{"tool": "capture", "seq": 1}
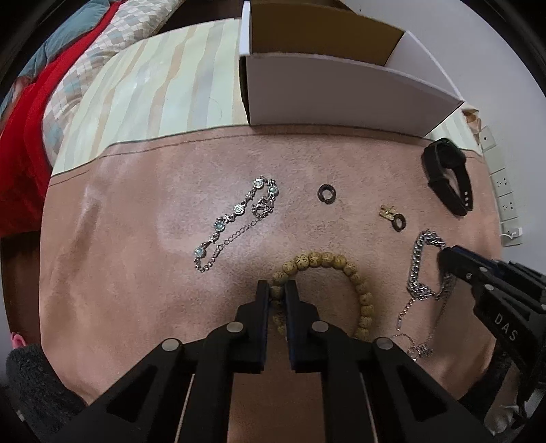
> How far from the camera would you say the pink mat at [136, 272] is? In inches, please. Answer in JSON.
{"answer_in": 5.0}
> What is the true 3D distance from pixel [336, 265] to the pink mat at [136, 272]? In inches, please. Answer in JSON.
{"answer_in": 5.6}
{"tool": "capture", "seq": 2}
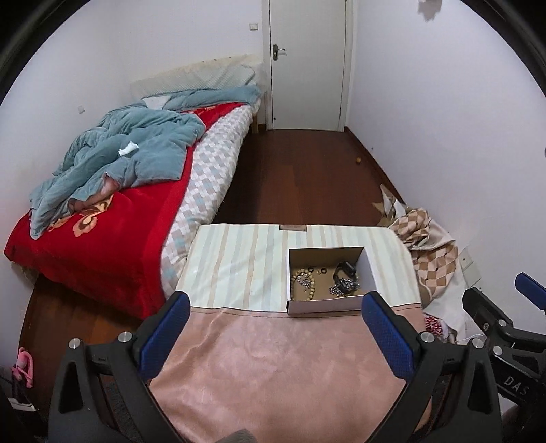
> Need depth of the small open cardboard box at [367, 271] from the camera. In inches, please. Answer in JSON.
{"answer_in": 16.1}
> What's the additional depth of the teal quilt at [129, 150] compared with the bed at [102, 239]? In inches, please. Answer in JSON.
{"answer_in": 7.8}
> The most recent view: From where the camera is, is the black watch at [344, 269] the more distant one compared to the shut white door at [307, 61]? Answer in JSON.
{"answer": false}
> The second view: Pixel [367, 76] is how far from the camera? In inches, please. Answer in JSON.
{"answer_in": 54.1}
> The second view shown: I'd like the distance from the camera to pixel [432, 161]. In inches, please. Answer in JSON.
{"answer_in": 34.0}
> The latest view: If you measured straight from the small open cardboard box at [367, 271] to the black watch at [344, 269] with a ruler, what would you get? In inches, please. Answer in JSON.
{"answer_in": 2.4}
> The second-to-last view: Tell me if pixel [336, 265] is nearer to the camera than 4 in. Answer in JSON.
{"answer": false}
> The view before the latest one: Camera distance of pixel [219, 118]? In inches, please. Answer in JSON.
{"answer_in": 5.9}
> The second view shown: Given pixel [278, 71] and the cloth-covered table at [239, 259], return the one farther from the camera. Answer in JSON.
{"answer": "pixel [278, 71]"}
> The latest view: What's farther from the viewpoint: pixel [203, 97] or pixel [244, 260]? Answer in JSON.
{"answer": "pixel [203, 97]"}
